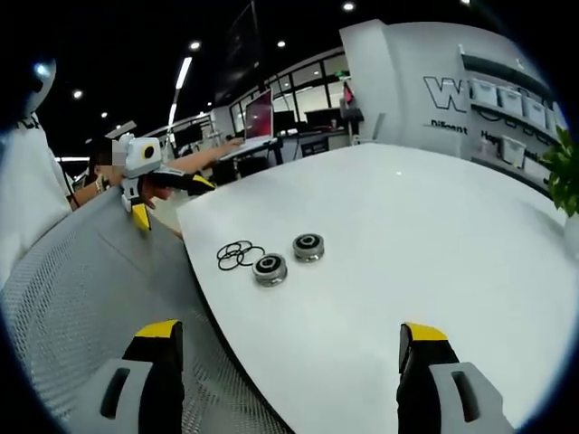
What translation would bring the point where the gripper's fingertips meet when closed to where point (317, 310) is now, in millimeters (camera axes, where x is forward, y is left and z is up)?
(55, -22, -20)

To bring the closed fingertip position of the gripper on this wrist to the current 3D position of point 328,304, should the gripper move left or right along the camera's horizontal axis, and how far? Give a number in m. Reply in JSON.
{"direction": "right", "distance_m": 0.034}

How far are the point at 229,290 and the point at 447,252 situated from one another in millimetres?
300

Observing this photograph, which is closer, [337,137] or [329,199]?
[329,199]

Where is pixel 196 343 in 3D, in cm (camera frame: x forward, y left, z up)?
(15.5, 9.8, -11.7)

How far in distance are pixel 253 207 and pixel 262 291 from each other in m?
0.26

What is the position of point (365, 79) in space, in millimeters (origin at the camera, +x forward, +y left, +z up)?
(1734, -946, 1930)

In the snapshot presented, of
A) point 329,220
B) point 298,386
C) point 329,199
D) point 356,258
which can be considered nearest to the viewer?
point 298,386

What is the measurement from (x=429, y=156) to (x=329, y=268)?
0.86 m

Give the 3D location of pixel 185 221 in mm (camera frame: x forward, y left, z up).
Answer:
(445, 279, 22)

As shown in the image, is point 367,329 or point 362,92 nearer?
point 367,329

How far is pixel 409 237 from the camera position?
0.813ft

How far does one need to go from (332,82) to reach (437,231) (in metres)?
3.77

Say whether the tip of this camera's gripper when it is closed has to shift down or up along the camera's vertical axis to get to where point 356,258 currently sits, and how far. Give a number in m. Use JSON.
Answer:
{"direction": "up", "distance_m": 0.026}

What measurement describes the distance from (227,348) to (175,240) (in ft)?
0.88

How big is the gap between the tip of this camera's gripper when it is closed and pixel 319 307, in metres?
0.06

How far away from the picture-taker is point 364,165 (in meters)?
0.62

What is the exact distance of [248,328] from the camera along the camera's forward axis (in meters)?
0.17

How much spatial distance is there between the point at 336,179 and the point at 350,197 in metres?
0.14

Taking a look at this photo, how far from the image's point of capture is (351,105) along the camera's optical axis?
6.785 ft

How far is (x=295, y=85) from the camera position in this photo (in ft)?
10.84

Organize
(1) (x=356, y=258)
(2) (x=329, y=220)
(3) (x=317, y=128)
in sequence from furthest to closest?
(3) (x=317, y=128) → (2) (x=329, y=220) → (1) (x=356, y=258)

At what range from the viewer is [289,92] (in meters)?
3.48

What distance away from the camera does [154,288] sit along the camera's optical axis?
0.18 meters

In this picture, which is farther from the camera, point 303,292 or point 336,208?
point 336,208

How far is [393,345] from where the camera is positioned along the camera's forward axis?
12.8cm

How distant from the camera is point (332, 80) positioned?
272.9cm
